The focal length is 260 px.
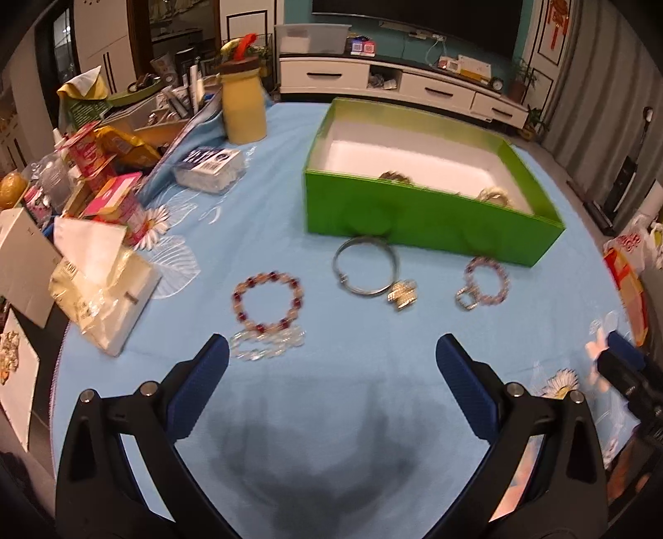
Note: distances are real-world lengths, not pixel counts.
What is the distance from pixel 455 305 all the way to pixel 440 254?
5.8 cm

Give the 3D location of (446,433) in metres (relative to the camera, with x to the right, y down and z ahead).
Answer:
(0.086, 0.127, 0.143)

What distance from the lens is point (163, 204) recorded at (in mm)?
266

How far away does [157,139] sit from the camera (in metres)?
0.311

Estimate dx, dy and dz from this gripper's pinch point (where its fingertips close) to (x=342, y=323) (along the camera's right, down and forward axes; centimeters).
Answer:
(0.9, 1.2, 6.5)

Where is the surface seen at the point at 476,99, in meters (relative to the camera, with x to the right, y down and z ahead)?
(1.117, -1.261, 1.425)

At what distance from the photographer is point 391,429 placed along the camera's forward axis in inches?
5.81

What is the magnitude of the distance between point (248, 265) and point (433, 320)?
0.555ft

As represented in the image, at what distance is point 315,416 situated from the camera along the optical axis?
152 millimetres

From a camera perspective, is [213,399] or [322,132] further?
[322,132]

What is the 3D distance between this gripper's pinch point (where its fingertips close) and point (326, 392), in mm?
65

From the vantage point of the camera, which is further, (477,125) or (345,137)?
(477,125)

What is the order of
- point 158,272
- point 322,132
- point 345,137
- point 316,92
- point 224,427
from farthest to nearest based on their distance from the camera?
point 316,92 > point 345,137 > point 322,132 > point 158,272 > point 224,427

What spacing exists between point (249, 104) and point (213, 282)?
27.5 centimetres

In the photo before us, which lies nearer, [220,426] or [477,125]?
[220,426]

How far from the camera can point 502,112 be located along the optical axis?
1463mm

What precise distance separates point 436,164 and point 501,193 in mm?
123

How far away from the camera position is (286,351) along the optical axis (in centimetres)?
17.9

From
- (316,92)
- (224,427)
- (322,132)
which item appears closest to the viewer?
(224,427)

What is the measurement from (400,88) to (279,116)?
152.5 cm

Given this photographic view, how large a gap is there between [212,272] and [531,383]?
0.314 metres

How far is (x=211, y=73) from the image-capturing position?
52.10 inches

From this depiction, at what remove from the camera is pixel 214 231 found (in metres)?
0.242

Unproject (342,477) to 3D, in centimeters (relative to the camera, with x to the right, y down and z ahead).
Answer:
(0.8, 14.4, 12.5)

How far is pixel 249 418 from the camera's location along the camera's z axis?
0.482 feet

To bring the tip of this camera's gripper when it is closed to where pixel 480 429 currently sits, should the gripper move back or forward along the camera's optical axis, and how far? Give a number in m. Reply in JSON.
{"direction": "back", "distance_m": 0.071}

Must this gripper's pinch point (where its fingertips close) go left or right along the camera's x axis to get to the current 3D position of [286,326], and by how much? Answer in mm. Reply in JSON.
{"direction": "left", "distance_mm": 35}
